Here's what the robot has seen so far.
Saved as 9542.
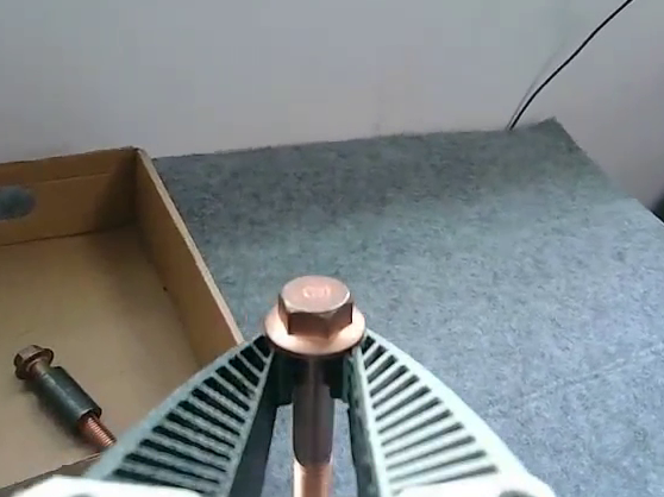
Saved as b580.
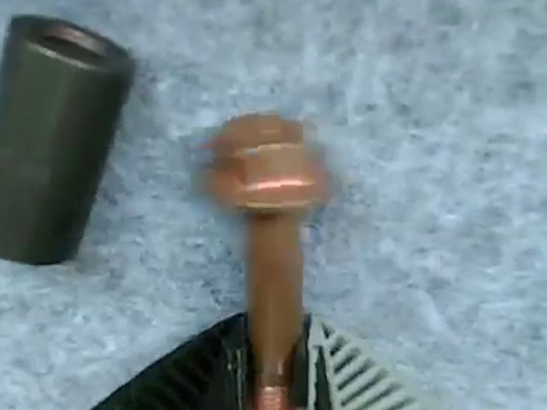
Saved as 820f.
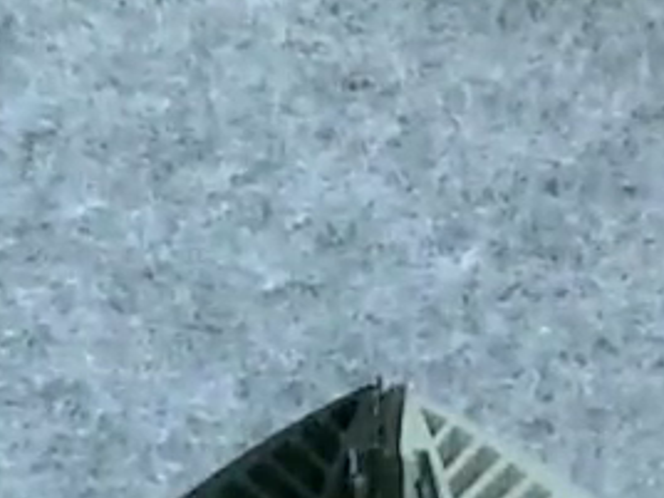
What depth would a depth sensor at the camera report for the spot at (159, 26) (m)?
0.118m or so.
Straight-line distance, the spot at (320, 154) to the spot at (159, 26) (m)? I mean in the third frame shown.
About 0.021m apart.
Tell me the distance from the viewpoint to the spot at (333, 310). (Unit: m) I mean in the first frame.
The depth is 0.109m.
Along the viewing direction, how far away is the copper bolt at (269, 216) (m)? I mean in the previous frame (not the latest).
I'd estimate 0.097m.
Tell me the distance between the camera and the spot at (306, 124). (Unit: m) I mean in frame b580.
Close to 0.095m.
